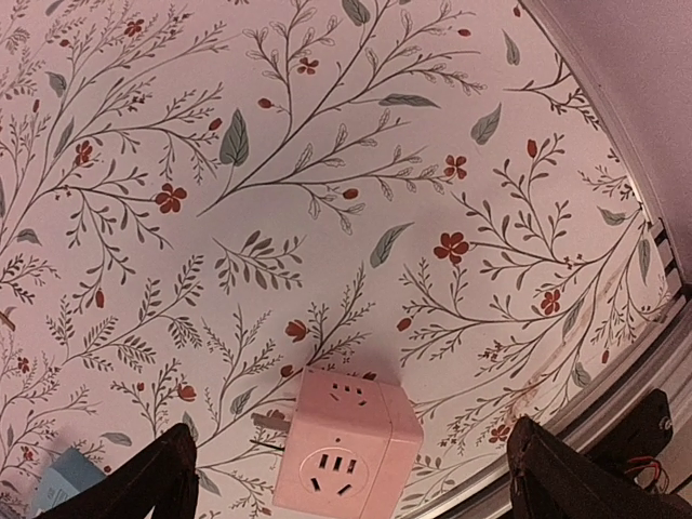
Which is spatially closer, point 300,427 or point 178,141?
point 300,427

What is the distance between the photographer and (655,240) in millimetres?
231

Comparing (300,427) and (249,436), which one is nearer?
(300,427)

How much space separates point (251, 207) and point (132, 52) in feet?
0.45

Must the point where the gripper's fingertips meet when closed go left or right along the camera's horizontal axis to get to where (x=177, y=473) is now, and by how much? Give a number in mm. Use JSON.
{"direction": "left", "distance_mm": 46}

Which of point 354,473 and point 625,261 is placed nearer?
point 354,473

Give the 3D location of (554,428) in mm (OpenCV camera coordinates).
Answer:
(158, 131, 231)

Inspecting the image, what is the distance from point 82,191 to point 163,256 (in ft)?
0.24

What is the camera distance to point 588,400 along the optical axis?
0.23 m

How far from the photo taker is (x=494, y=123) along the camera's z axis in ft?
0.65

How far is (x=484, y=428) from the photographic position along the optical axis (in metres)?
0.21

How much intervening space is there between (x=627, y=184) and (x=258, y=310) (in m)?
0.26

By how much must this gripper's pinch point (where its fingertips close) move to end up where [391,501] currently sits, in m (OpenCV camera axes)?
(0.020, 0.062, 0.054)

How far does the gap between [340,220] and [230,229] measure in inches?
2.37

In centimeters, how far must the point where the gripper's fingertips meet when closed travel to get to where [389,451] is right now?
6.3

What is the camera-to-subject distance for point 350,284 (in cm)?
20.0

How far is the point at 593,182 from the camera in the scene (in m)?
0.20

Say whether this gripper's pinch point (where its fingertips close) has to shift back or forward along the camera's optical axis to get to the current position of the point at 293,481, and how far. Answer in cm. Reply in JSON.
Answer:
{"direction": "forward", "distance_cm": 5.1}

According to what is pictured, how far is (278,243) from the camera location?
0.20m

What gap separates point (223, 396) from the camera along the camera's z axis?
20.0 cm

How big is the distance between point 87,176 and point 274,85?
5.16 inches

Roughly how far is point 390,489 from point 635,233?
0.763 feet

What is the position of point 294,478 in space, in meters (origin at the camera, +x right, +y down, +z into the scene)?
(-0.024, 0.099, 0.144)

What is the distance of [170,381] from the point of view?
19.8 centimetres

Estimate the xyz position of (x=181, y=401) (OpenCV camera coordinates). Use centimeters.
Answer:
(-10.2, 8.9, 19.9)
